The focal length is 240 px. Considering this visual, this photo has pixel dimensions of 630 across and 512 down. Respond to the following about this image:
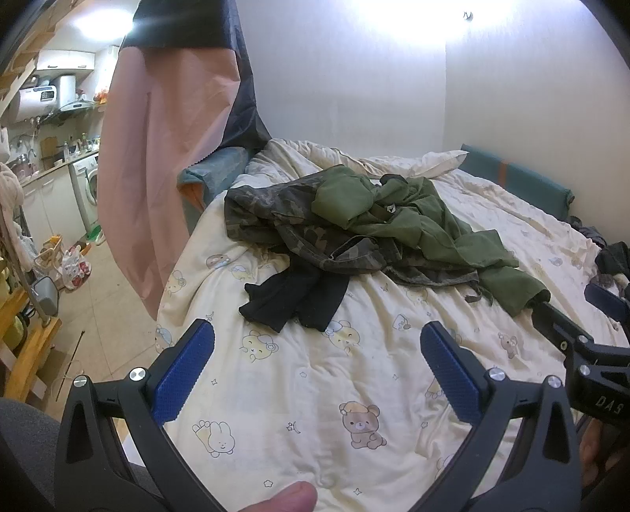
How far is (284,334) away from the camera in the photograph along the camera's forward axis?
1.105ft

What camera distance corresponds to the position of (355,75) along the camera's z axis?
129.5 cm

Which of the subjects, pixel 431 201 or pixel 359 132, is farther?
pixel 359 132

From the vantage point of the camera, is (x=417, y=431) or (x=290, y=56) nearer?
(x=417, y=431)

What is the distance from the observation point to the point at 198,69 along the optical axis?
494mm

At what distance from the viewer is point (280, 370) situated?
28.3cm

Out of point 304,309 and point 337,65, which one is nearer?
point 304,309

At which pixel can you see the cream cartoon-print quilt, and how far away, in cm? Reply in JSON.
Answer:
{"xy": [315, 394], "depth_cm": 25.8}

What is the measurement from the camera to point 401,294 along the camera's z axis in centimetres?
40.4

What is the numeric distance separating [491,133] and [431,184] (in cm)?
96.8

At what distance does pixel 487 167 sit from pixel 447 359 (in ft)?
4.831

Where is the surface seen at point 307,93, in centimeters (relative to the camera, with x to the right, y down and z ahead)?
(-5.1, -103.9, 134.2)

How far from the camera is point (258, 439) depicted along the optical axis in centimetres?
19.5

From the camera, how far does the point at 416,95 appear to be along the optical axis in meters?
1.375

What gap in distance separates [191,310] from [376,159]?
116.8cm

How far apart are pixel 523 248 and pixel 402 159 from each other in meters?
0.835

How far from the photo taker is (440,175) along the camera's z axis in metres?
1.104

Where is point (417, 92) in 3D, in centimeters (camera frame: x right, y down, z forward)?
(74.0, -115.8, 136.0)
